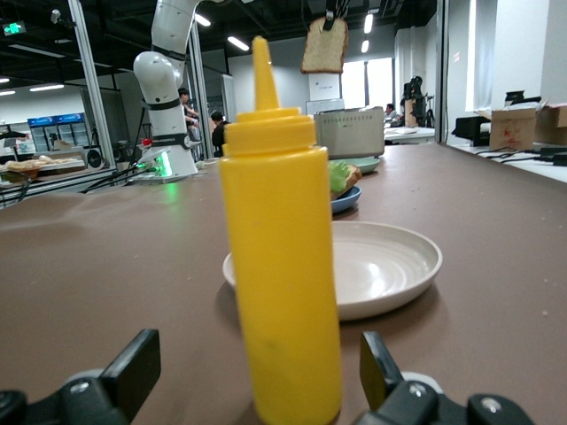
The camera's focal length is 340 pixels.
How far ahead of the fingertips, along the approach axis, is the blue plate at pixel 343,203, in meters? 0.379 m.
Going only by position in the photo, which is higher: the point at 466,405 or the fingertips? The fingertips.
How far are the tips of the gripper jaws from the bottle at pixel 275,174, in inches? 3.2 in.
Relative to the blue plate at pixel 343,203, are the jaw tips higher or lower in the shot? Lower.
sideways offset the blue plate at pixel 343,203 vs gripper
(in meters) Right by 0.104 m.
